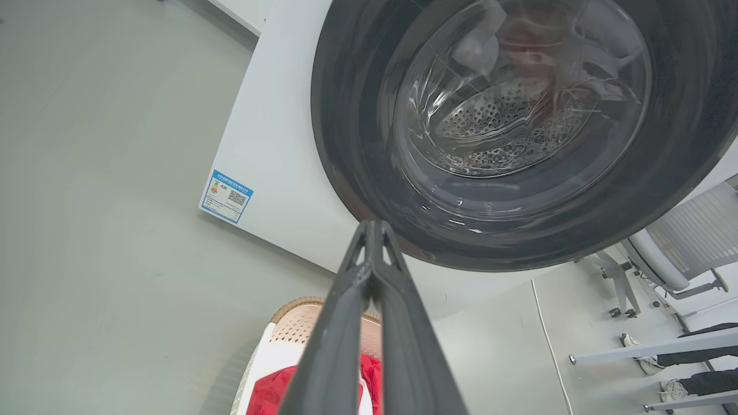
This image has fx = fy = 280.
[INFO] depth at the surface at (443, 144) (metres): 0.418
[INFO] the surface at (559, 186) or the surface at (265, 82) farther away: surface at (559, 186)
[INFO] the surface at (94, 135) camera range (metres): 0.509
